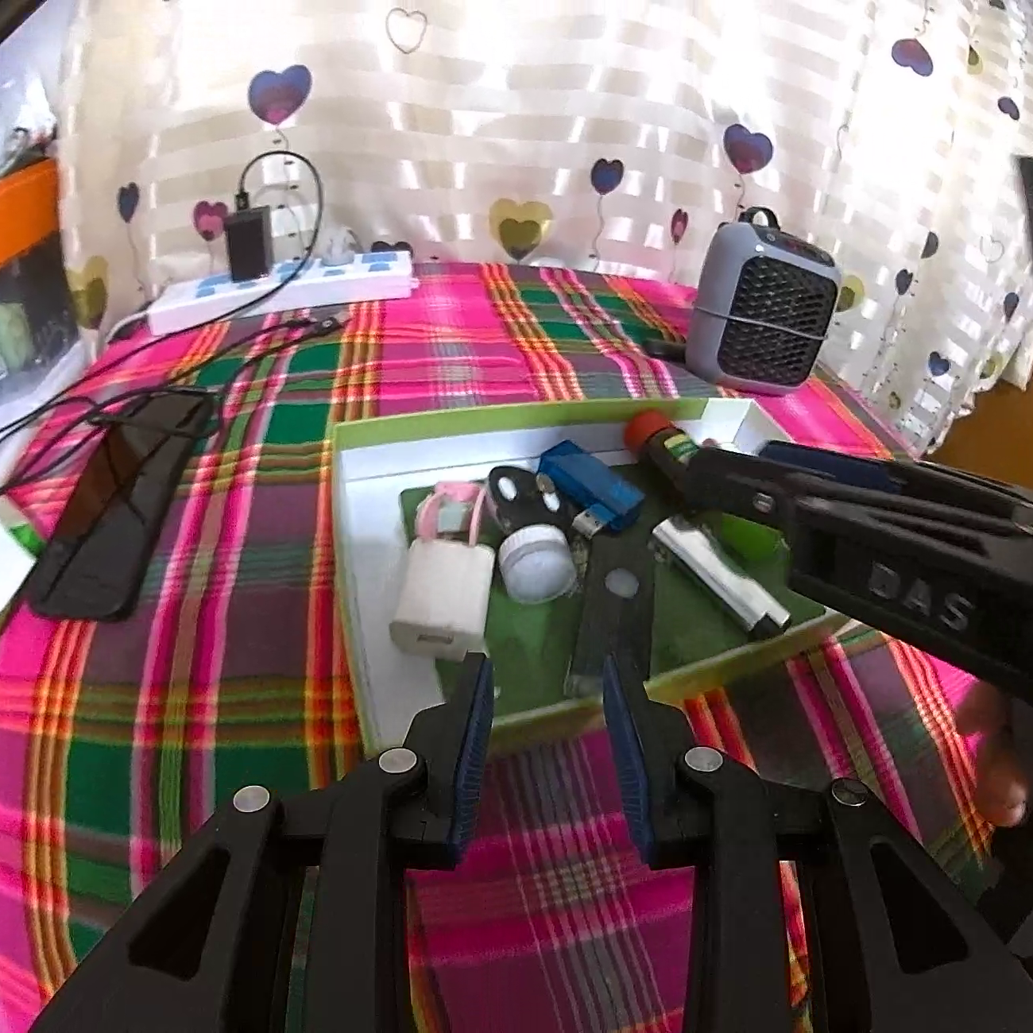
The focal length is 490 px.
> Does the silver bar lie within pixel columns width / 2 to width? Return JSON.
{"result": "yes"}
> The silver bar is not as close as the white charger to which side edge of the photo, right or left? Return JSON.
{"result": "left"}
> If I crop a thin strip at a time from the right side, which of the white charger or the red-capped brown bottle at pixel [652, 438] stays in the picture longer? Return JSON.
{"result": "the white charger"}
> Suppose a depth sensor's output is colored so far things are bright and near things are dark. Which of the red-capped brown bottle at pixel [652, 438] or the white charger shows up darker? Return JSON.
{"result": "the white charger"}
